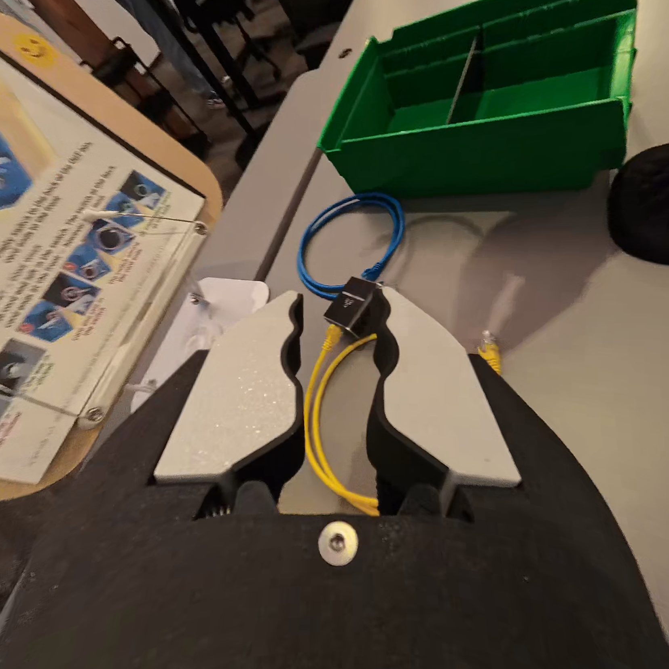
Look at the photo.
In the actual world, pixel (214,324) is how far from pixel (248,75) (cm)? Roughly is fine.
approximately 314 centimeters
In the actual world, pixel (523,342) is how far from pixel (197,521) (cm)? Roughly is fine.
approximately 30 centimeters
In the actual world, pixel (91,435) is how far from pixel (209,610) (cm)? Roughly is fine.
approximately 32 centimeters
